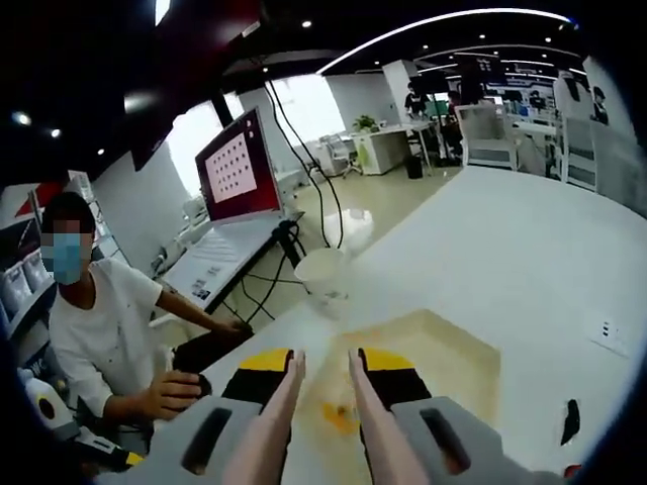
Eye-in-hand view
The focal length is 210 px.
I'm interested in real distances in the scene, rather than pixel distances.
straight-line distance point x=155, y=174 to point x=179, y=128: 0.99 m
direct distance point x=348, y=243–point x=378, y=226: 0.36 m
point x=378, y=226 z-depth: 2.08 m
more distant of point x=155, y=174 / point x=438, y=154: point x=438, y=154
3D distance between point x=438, y=154 and point x=202, y=125: 4.54 m
shallower of point x=348, y=243 and point x=179, y=128: point x=348, y=243
camera-to-point x=385, y=135 distance: 3.31 m
